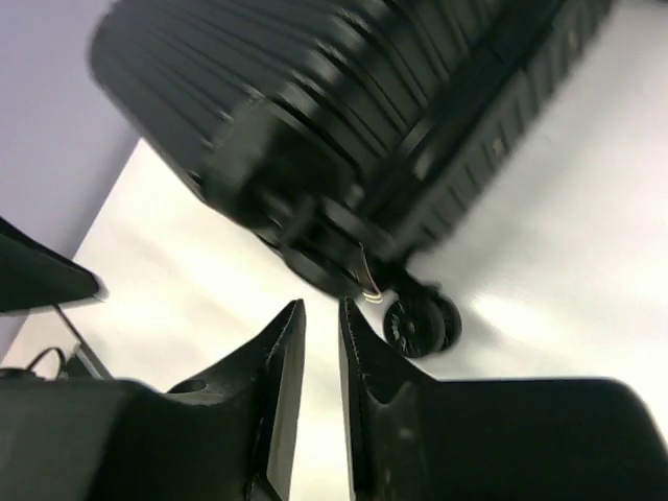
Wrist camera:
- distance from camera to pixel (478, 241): 37.2 cm
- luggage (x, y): (346, 103)
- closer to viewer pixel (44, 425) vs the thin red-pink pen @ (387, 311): not in view
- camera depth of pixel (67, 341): 62.2 cm
